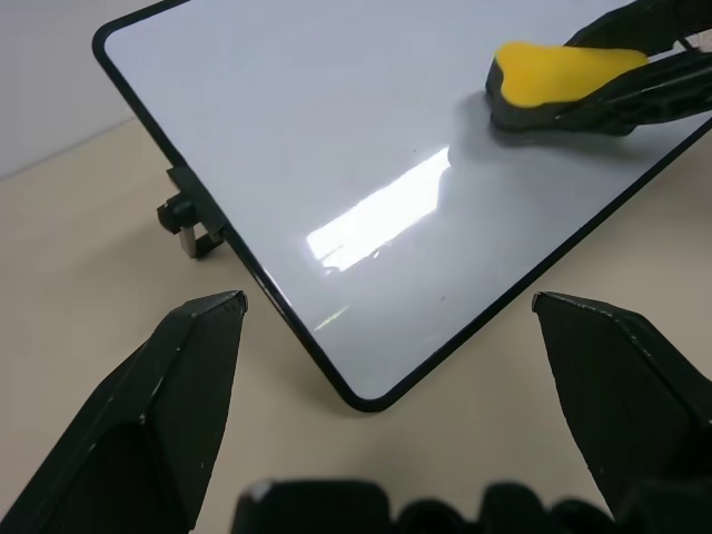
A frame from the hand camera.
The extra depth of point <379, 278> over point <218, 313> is 0.090m.
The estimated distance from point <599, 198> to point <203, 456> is 0.201m.
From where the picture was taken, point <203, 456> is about 0.075m away.
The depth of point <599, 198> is 0.203m.
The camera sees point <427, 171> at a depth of 0.192m.
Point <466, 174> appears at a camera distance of 0.196m.
